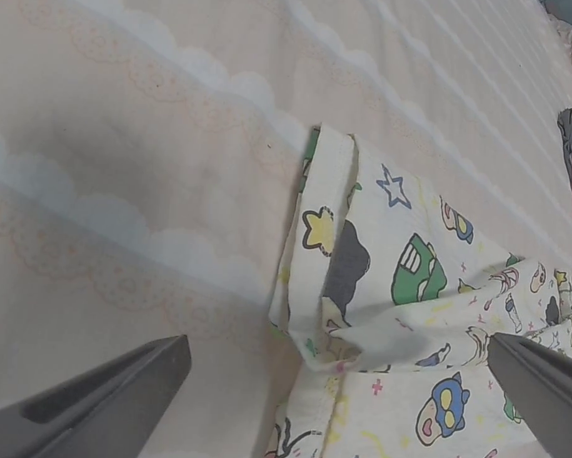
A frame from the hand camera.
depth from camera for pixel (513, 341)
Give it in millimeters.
Somewhere near 76 millimeters.
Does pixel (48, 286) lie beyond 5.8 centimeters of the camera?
yes
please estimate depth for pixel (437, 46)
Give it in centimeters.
Maybe 25.8 centimeters.
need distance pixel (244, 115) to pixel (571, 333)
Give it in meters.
Around 0.410 meters, point to point.
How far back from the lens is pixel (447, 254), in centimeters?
Approximately 19.4 centimeters.
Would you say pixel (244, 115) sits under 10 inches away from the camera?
yes
